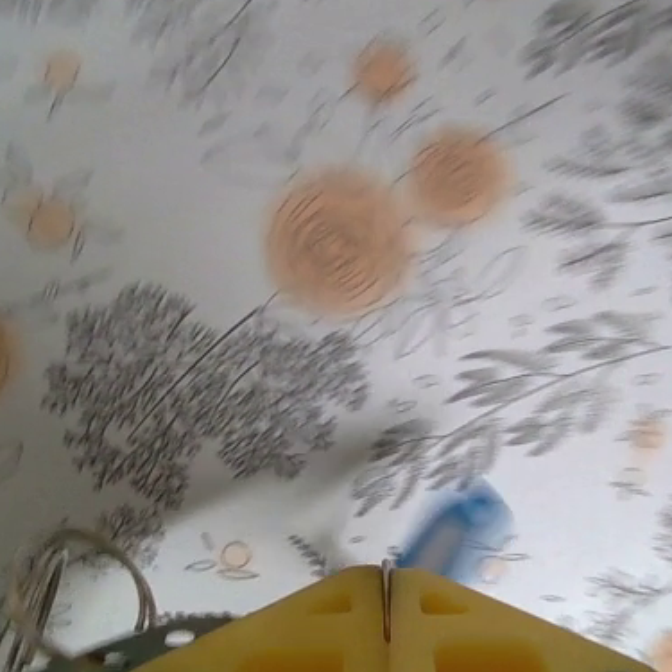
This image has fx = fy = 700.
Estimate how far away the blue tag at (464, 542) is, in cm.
20.5
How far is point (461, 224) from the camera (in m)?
0.209
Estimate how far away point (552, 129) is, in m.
0.216
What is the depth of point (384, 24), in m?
0.208
